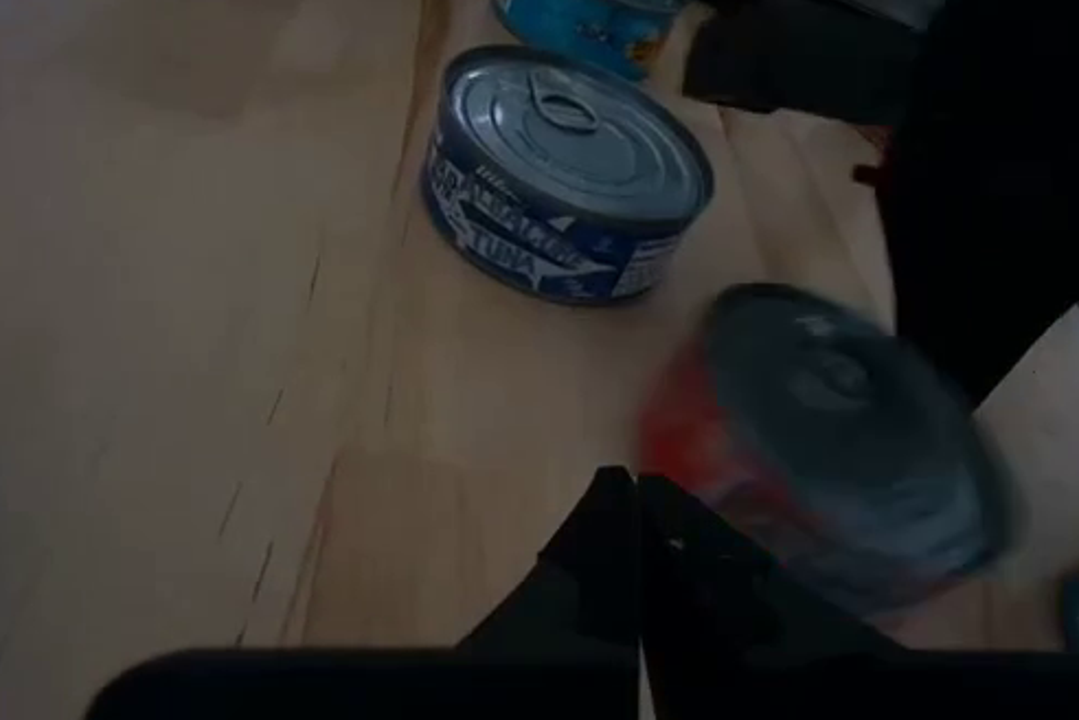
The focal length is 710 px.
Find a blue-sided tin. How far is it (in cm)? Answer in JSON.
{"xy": [564, 174], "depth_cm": 19.1}
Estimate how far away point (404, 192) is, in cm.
21.3
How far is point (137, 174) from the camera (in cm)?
17.8
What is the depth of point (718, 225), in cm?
27.0
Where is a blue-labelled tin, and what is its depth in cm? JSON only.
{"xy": [588, 20], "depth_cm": 29.6}
